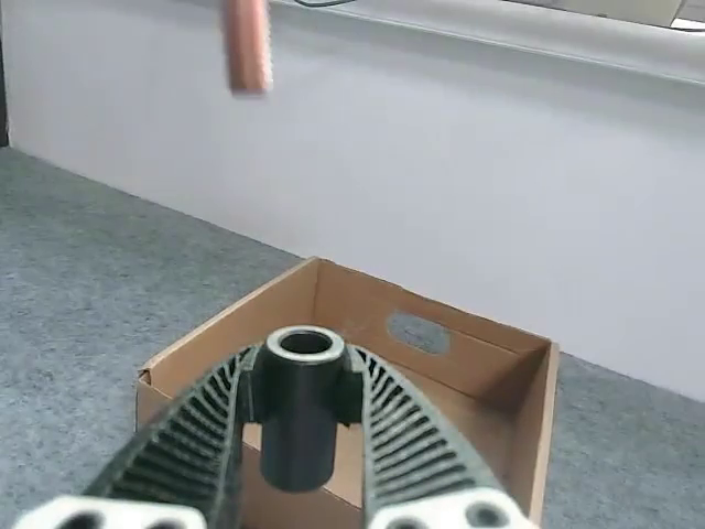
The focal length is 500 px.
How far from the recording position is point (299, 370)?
0.364 feet

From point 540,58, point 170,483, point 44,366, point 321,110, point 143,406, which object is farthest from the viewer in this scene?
point 321,110

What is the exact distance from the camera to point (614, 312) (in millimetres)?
449

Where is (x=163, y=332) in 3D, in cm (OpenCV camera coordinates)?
(-14.4, 5.0, 36.5)

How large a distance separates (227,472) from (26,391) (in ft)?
0.88

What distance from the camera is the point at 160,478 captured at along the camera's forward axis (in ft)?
0.26

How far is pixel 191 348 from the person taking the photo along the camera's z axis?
10.30 inches

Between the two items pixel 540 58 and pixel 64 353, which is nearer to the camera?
pixel 64 353

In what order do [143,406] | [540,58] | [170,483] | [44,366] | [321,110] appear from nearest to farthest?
[170,483] → [143,406] → [44,366] → [540,58] → [321,110]

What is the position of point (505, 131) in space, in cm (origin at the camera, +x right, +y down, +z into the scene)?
(12.8, -11.8, 44.1)

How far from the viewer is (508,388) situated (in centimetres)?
36.1

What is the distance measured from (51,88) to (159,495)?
71.5 cm

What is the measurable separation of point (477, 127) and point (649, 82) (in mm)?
135

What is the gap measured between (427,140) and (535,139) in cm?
9.7

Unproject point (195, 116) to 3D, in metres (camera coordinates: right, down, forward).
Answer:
(-0.187, -0.168, 0.566)

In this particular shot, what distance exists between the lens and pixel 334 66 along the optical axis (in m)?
0.49

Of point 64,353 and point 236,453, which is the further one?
point 64,353

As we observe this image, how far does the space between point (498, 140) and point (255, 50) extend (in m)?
0.38

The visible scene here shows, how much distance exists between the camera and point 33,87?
64.7 cm

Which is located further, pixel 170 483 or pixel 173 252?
pixel 173 252

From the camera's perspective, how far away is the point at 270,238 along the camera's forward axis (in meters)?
0.58

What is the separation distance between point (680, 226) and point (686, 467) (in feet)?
0.61

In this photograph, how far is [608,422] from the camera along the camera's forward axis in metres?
0.38
